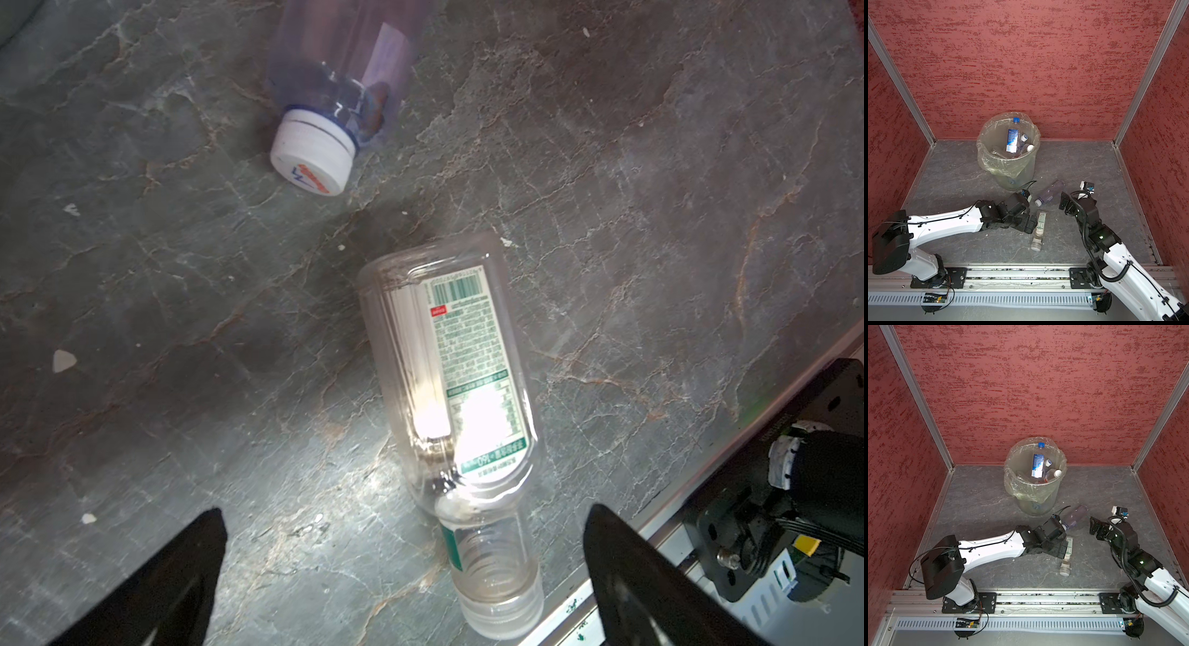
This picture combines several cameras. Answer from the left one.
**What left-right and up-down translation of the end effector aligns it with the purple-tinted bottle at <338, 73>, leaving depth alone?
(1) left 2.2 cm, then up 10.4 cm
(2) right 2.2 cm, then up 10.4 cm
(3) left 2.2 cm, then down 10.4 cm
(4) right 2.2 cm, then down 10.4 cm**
(1)

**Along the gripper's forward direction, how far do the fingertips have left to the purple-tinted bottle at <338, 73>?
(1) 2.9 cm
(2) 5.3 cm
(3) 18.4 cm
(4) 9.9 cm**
(4)

